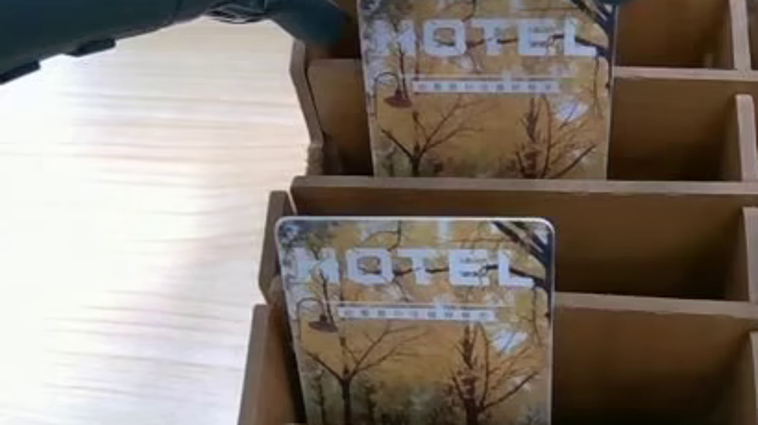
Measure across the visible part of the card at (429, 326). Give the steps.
True span ≈ 5.0 cm
Edges: (293, 325), (550, 328)
Apparent span = sqrt((550 - 293)^2 + (328 - 325)^2) = 257 px
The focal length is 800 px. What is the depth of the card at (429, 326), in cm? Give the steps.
Distance from the camera = focal length * true span / apparent span = 800 * 5.0 / 257 = 15.6 cm
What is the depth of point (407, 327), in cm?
15.4
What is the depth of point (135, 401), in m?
0.240
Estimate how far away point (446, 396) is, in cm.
16.1
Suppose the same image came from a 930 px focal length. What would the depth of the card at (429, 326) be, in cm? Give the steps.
Distance from the camera = focal length * true span / apparent span = 930 * 5.0 / 257 = 18.1 cm
